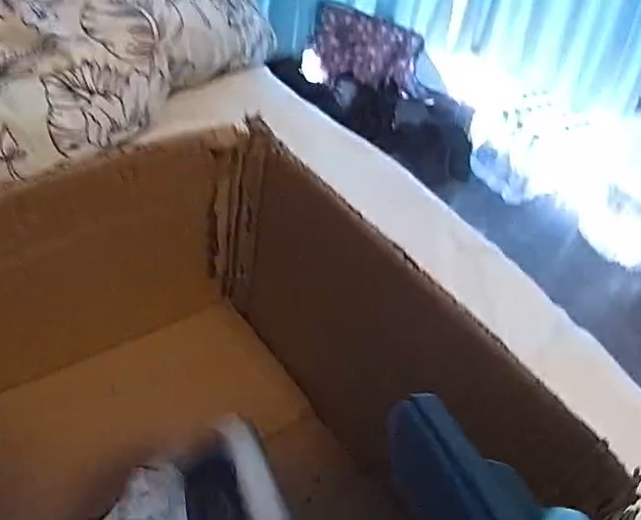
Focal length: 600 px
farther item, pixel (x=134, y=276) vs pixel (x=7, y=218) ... pixel (x=134, y=276)
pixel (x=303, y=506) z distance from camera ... 0.33 m
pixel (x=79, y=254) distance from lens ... 0.30 m
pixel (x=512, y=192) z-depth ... 1.71 m
